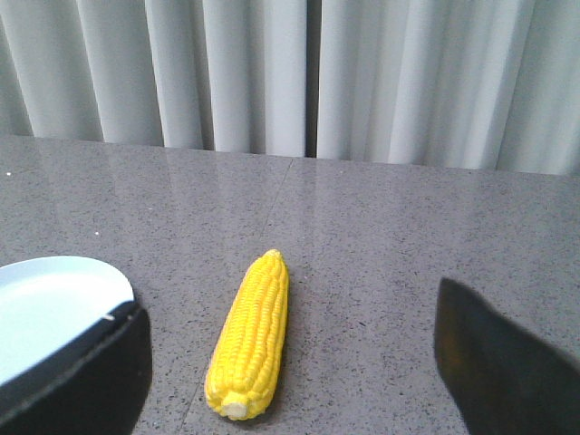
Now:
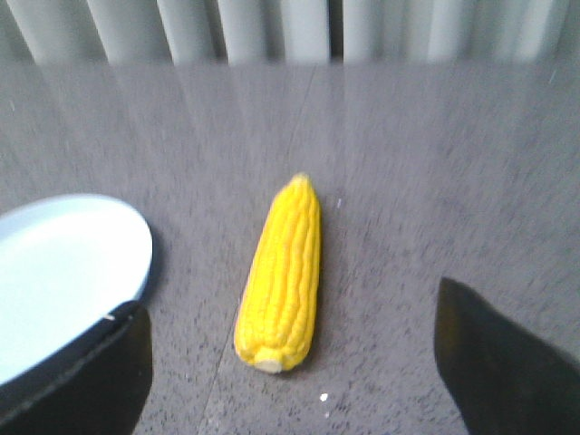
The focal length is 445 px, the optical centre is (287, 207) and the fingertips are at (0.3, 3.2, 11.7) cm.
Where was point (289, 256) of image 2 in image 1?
[260, 313]
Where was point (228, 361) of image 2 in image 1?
[195, 412]
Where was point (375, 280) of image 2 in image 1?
[334, 346]
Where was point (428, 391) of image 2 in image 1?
out of view
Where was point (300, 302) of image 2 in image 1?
[267, 352]
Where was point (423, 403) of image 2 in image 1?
out of view
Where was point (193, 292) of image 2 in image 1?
[166, 349]
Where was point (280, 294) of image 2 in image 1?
[250, 344]
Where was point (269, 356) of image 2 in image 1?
[236, 400]
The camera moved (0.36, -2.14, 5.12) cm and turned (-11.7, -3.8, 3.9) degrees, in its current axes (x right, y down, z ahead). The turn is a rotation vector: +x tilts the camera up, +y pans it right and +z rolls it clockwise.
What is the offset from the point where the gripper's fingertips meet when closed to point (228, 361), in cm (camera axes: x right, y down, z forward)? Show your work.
Match in image 1: (195, 412)
Lens distortion: small
With the camera's turn undone = (195, 412) rotated by (11.7, 3.8, -3.9) degrees = (241, 313)
Shift in y = 313 - 361 = -48 px
Pixels from centre = 313 - 207 = 106 px
Depth = (focal length × move down - pixels from centre × move ahead) / shift = (445 × (-2.14) - 106 × 5.12) / (-48) = (-952.3 - 542.72) / (-48) = -1495.02 / (-48) = 31.1 cm
Right of the camera = (x - centre x) × depth / focal length = (228 - 287) × 31.1 / 445 = -4.1 cm
Down from the camera = (y - centre y) × depth / focal length = (361 - 207) × 31.1 / 445 = 10.8 cm
Offset = (right, down, depth) - fingertips = (-4.1, 10.8, 31.1) - (0.3, 3.2, 11.7) = (-4.4, 7.6, 19.4) cm
Between the fingers? no
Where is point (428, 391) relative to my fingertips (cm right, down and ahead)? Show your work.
Match in image 1: out of view, so can't triangulate
Depth by eye ≈ 28.0 cm
Right of the camera = (x - centre x) × depth / focal length = (428 - 287) × 28.0 / 445 = 8.9 cm
Down from the camera = (y - centre y) × depth / focal length = (391 - 207) × 28.0 / 445 = 11.6 cm
Offset = (right, down, depth) - fingertips = (8.9, 11.6, 28.0) - (0.3, 3.2, 11.7) = (8.6, 8.4, 16.3) cm
Between the fingers? no
